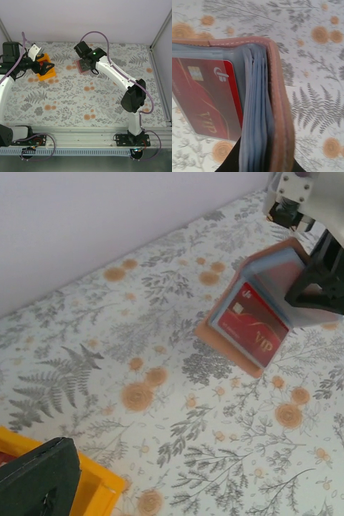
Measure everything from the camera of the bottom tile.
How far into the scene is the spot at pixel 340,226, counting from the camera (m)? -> Estimated at 0.197 m.
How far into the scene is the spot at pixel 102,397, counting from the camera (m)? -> Estimated at 0.457 m.
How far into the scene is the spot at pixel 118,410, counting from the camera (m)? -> Estimated at 0.444 m.
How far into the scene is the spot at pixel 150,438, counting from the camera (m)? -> Estimated at 0.419 m.
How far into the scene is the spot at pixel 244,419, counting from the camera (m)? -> Estimated at 0.430 m.
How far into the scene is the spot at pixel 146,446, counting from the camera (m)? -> Estimated at 0.413 m.
